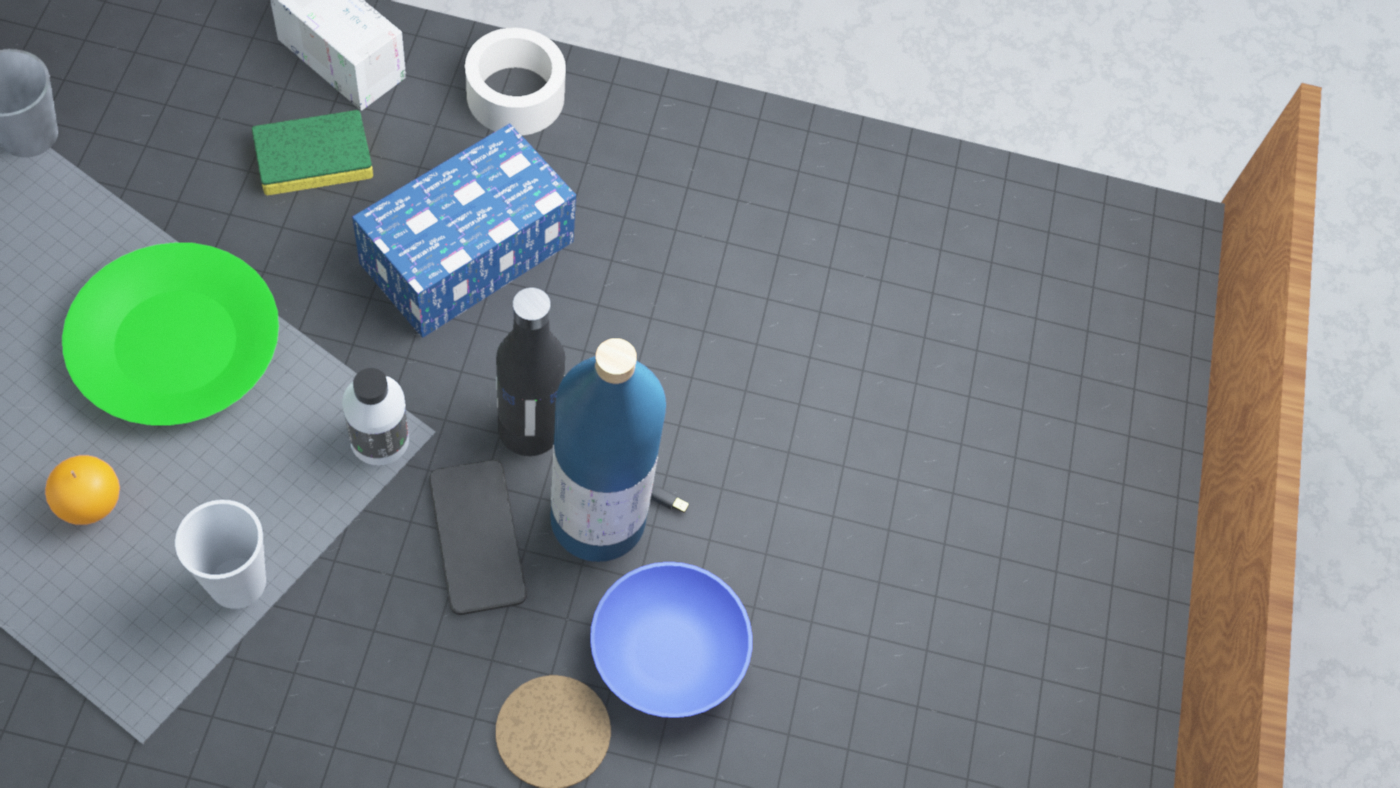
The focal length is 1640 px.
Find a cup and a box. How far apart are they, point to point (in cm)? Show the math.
Cup: pixel (19, 93), depth ≈ 162.9 cm
Box: pixel (465, 229), depth ≈ 154.6 cm
Offset across the image ≈ 47.6 cm
Depth offset = 162.9 - 154.6 = 8.3 cm
Distance = √(offset across the image² + depth offset²) = √(47.6² + 8.3²) = 48.3 cm
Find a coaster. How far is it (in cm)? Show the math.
Pixel: (553, 732)
Opposite edges: (496, 732), (609, 732)
Size in the image = 609 - 496 = 113 px
True size ≈ 9.7 cm
Distance = focal length × true size / size in the image = 1640 × 9.7 / 113 = 140.8 cm
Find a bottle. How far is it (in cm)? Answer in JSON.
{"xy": [529, 377], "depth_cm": 140.8}
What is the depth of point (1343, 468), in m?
2.313
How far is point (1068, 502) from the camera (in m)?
1.572
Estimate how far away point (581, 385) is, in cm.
127.6
